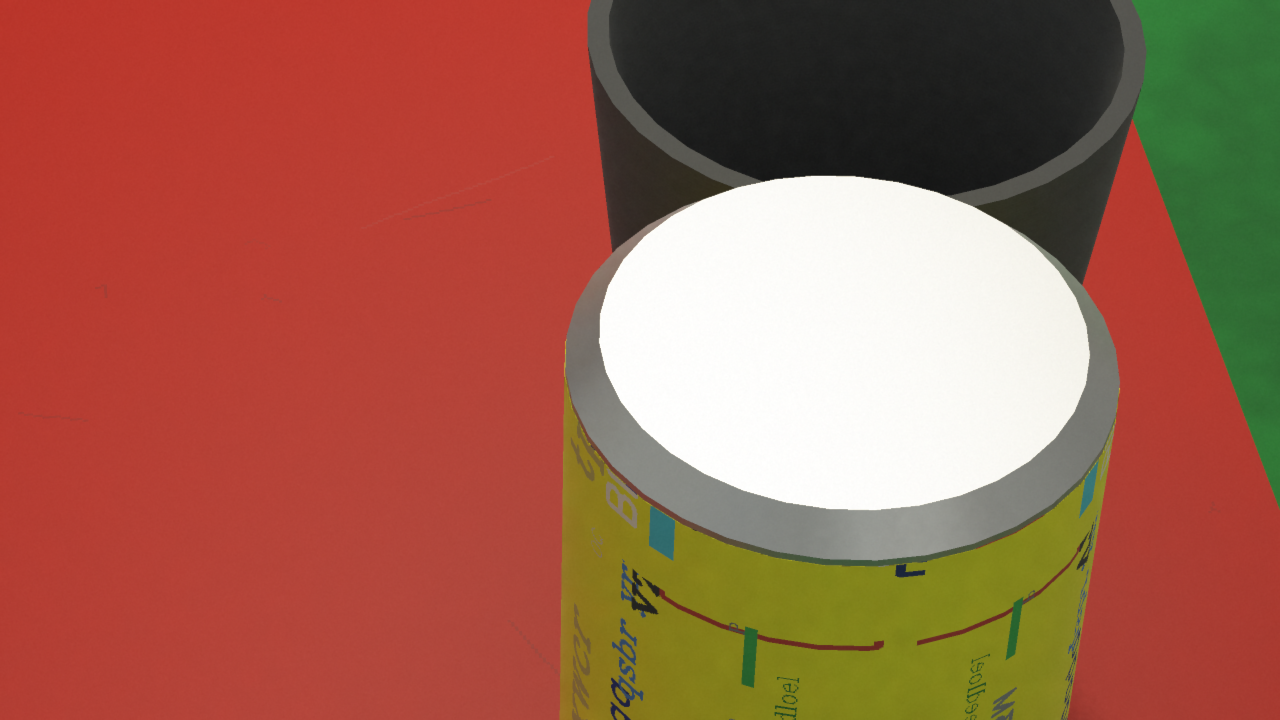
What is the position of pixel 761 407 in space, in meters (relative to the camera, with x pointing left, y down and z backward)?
(-0.014, 0.005, -0.411)

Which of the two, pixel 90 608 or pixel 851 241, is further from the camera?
pixel 90 608

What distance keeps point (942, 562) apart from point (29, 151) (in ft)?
0.904

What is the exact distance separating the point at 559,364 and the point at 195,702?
0.093m

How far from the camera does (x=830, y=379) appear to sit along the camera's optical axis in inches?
16.32

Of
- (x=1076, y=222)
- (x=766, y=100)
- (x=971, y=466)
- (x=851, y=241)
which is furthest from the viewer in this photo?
(x=766, y=100)

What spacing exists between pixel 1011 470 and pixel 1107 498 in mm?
172

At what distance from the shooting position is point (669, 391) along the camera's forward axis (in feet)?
1.353

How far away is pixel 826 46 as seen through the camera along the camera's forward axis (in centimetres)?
53.0

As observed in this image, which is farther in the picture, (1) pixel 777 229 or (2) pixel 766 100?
(2) pixel 766 100

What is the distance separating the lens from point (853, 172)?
544mm

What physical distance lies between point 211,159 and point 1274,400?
19.0 cm

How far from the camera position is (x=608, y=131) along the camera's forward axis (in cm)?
48.3

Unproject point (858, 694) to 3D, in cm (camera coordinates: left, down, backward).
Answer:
(-2.5, 3.9, -41.4)

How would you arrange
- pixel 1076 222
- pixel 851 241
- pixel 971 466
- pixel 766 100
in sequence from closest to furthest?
pixel 971 466 < pixel 851 241 < pixel 1076 222 < pixel 766 100

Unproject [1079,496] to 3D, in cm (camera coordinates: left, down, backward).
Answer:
(-5.1, 1.6, -41.1)

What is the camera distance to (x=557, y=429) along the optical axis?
582 millimetres

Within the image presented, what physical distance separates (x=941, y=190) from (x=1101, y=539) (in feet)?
0.218

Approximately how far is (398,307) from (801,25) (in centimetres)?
10.7

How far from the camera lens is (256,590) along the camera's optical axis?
0.554 m

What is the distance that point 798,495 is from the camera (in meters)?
0.400

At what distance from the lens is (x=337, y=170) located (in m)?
0.628
